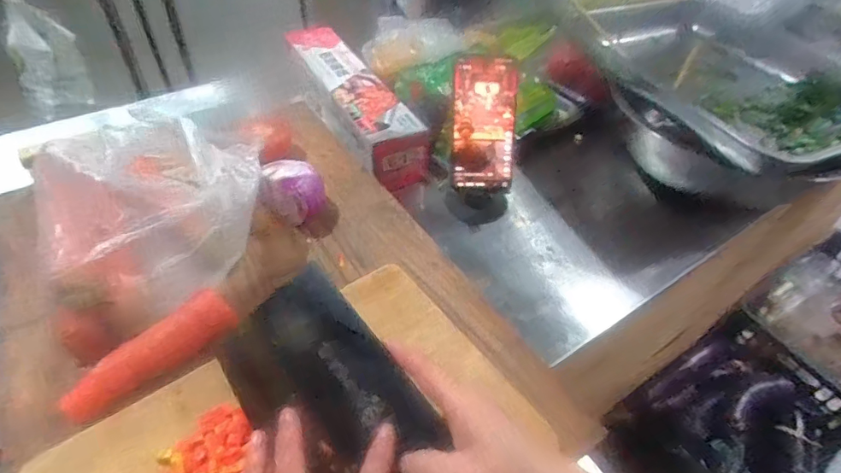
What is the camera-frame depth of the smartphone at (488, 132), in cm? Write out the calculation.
Edges: (487, 56), (481, 190)
True span across the view ~ 15.2 cm
Span in pixels = sqrt((487 - 481)**2 + (190 - 56)**2) = 134 px
Focal length ~ 480 px
Distance = focal length * true span / span in pixels = 480 * 15.2 / 134 = 54.4 cm
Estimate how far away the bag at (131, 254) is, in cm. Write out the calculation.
Edges: (92, 130), (92, 364)
True span across the view ~ 20.5 cm
Span in pixels = 364 - 130 = 234 px
Distance = focal length * true span / span in pixels = 480 * 20.5 / 234 = 42.1 cm
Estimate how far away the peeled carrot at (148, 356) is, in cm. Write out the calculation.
Edges: (63, 414), (228, 304)
True span across the view ~ 15.5 cm
Span in pixels = sqrt((228 - 63)**2 + (414 - 304)**2) = 198 px
Distance = focal length * true span / span in pixels = 480 * 15.5 / 198 = 37.6 cm
